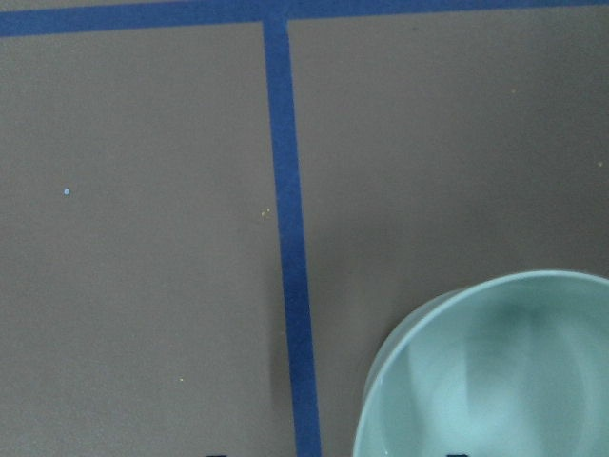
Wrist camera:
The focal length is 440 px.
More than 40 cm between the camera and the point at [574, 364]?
no
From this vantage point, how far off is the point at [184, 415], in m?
around 0.179 m
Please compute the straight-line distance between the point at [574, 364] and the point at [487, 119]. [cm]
around 10.7 cm
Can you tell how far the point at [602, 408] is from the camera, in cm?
around 17.8 cm
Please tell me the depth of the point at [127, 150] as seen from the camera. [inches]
around 6.9 in
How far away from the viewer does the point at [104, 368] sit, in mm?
around 177 mm
